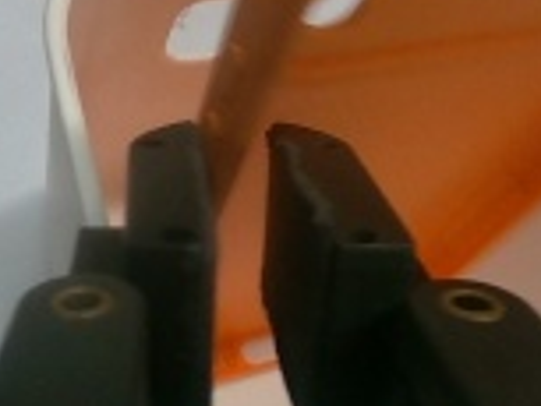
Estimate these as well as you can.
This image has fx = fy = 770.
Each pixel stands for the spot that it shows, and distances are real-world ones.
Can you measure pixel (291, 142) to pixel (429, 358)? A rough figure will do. Approx. 39 mm
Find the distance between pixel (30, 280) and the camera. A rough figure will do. Approx. 186 mm
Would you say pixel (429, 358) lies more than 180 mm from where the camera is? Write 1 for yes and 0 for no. 0
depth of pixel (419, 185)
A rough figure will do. Approx. 146 mm
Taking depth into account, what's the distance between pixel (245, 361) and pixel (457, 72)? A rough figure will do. Approx. 100 mm
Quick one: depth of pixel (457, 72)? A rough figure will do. Approx. 118 mm
